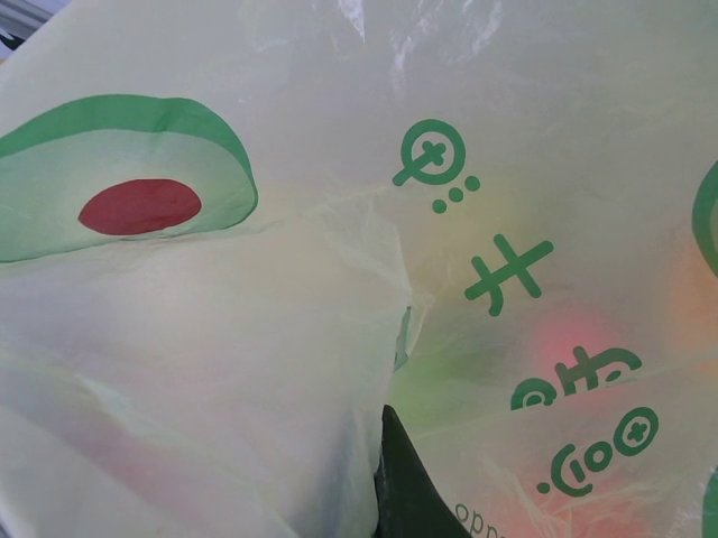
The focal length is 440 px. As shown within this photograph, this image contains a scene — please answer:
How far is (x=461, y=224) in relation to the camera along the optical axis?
21.1 centimetres

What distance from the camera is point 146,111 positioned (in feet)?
0.742

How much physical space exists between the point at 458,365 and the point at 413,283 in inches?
1.81

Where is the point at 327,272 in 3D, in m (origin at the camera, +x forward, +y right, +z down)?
(0.198, -0.016, 0.001)

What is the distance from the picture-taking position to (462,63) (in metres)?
0.213

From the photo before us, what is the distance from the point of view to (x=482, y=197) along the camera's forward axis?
0.210 m

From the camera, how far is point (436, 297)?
21.1 centimetres

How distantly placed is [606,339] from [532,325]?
32 millimetres

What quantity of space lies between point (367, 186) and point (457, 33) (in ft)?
0.285

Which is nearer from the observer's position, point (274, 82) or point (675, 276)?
point (675, 276)

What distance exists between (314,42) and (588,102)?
0.137m

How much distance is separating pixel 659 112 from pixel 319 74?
0.159m

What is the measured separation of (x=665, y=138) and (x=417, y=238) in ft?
0.386

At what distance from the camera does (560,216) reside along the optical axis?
204 millimetres

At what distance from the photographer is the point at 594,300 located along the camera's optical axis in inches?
7.87

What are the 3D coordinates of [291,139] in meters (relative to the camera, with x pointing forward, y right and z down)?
(0.220, -0.036, -0.065)

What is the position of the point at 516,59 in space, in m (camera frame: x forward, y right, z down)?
(0.209, 0.074, -0.101)

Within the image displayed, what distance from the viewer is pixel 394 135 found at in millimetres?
215

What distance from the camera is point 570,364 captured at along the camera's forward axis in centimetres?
20.2
